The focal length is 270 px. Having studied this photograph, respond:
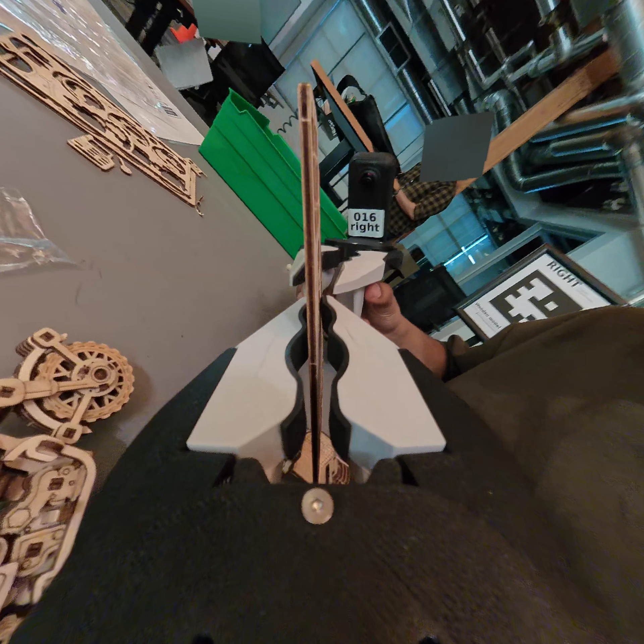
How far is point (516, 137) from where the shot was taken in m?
2.313

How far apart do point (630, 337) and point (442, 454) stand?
0.337 m

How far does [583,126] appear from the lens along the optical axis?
209.2cm

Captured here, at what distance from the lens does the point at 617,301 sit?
66.8 cm

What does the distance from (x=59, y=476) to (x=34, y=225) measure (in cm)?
15.9

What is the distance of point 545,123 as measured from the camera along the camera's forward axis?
7.370 ft

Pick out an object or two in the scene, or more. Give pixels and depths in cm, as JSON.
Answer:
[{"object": "flat fretted wooden parts sheet", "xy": [104, 128], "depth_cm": 27.2}, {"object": "thin laser-cut wooden sheet", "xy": [311, 216], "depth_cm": 8.3}, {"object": "green bin", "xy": [258, 163], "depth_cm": 43.2}, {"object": "grey worktop", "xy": [139, 278], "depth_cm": 20.3}]

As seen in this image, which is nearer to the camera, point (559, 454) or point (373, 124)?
point (559, 454)

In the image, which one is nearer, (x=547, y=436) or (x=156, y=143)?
(x=547, y=436)

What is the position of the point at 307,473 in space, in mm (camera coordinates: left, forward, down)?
(11, 192, 107)

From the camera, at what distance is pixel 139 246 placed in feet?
0.722

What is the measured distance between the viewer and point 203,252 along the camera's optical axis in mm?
289

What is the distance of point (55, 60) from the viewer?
0.883 ft

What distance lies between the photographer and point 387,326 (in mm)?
313

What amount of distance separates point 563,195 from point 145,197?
4721mm

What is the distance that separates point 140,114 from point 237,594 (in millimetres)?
494

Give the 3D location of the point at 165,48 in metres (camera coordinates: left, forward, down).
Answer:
(1.330, 2.296, -2.321)

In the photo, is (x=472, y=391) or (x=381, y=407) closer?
(x=381, y=407)
